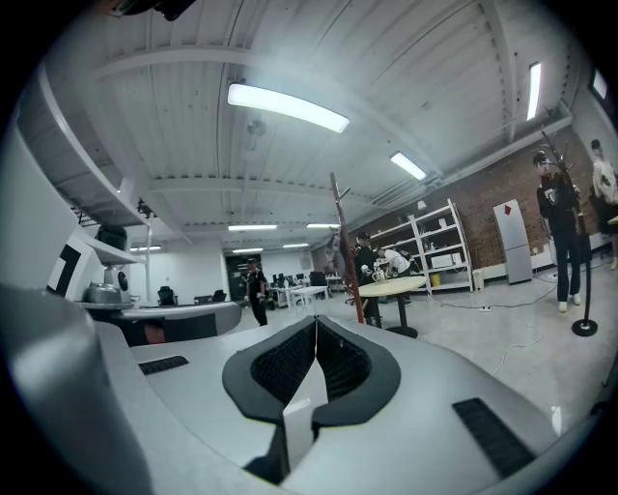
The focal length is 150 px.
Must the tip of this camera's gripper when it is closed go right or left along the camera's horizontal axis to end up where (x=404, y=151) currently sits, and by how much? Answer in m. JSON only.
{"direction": "right", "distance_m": 1.584}

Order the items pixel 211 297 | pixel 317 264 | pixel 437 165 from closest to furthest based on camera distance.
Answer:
pixel 437 165, pixel 211 297, pixel 317 264

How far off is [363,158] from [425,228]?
236.8 cm

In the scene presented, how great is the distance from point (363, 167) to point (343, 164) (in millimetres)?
443

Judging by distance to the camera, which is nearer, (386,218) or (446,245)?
(446,245)

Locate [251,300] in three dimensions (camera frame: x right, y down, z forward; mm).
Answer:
(-1277, 1085, 2716)

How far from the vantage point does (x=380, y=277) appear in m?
1.963

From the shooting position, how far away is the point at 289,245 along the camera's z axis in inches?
225.12

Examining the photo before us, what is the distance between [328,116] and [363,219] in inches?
164.96

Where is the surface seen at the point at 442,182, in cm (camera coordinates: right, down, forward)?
(290.5, -146.4, 249.0)

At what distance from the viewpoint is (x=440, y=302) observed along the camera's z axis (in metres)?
2.152

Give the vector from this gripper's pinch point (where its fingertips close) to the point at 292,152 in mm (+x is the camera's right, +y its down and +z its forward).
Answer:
(-321, -1441, 1793)

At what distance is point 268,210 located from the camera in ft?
11.781

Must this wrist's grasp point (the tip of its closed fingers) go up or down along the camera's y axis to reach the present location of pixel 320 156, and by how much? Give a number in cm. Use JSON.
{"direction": "up", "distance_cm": 147.3}

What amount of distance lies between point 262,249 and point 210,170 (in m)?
3.885

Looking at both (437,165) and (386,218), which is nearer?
(437,165)

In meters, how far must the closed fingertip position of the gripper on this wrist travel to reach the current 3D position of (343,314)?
3.484

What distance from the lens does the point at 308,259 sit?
6158mm

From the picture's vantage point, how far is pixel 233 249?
16.372 feet

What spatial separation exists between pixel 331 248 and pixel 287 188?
2.207 metres

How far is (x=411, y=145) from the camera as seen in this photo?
1.678 meters

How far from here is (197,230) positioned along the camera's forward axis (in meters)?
3.305

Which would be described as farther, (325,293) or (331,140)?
(325,293)

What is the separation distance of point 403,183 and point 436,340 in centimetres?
316.8

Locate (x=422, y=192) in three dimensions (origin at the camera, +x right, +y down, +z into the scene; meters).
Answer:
(2.796, -1.398, 3.129)

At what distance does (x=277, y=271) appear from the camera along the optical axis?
18.038 ft

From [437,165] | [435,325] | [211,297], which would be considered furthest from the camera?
[211,297]
